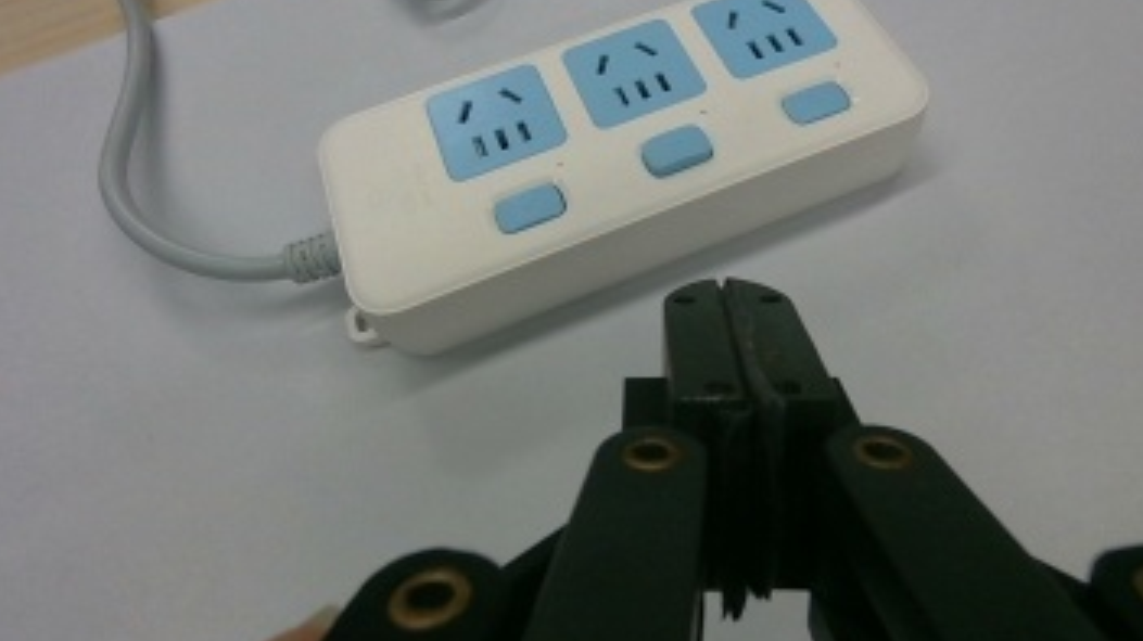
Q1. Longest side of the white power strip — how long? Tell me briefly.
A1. Best guess, 165 mm.

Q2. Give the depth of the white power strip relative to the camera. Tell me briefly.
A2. It's about 191 mm away.

